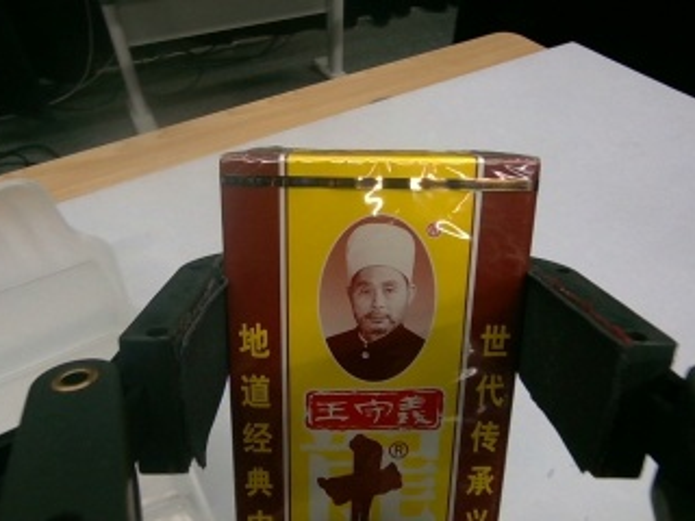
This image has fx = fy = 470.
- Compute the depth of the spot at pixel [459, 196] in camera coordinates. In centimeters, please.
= 9
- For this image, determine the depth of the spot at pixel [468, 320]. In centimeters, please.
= 9
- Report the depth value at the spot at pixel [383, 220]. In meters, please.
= 0.09
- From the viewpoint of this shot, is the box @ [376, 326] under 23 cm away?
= Yep.
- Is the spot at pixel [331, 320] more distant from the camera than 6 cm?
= Yep.
